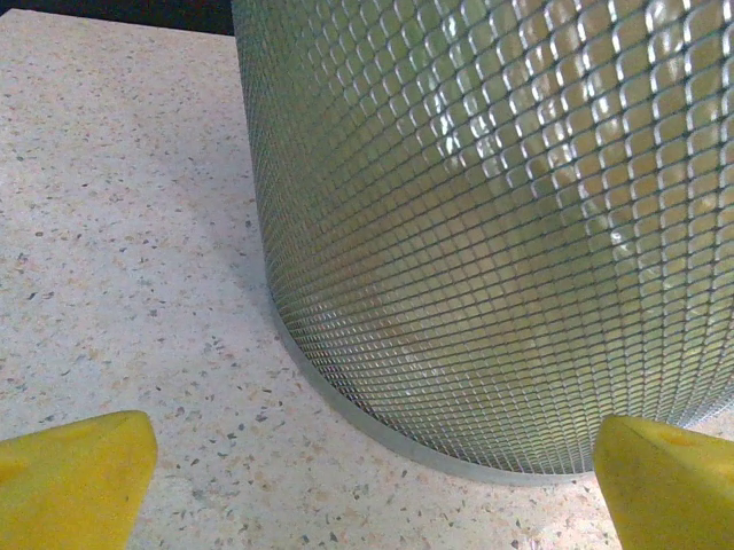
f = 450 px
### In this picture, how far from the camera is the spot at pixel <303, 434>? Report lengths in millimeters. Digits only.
169

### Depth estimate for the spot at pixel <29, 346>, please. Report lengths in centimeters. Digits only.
17.6

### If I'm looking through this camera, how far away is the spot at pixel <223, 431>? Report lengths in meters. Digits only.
0.165

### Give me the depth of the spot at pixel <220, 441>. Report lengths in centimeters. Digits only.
16.3

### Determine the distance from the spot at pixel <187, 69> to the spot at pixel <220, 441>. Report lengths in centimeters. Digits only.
29.8

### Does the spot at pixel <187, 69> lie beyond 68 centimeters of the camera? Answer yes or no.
No.

